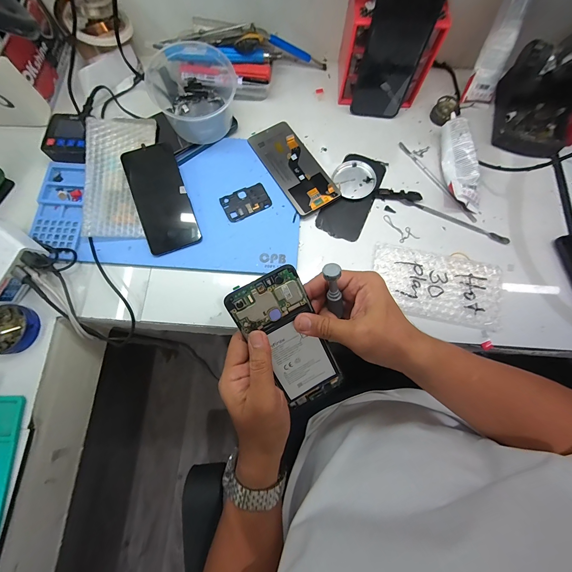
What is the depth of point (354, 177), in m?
0.421
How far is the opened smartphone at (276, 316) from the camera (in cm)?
29.4
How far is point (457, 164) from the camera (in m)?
0.403
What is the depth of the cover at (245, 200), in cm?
41.0
